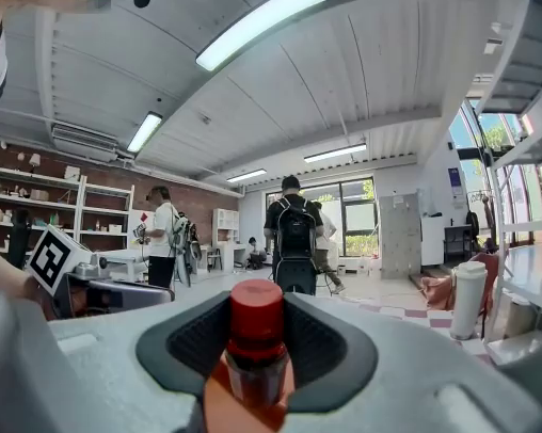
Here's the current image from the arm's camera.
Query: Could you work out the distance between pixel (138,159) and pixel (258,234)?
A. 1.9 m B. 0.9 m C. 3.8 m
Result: C.
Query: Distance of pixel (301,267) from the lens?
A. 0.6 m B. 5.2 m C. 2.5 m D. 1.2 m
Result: D.
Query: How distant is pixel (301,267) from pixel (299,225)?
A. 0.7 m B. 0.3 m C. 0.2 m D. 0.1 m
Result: B.
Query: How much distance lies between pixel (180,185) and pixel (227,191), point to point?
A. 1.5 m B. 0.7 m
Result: A.
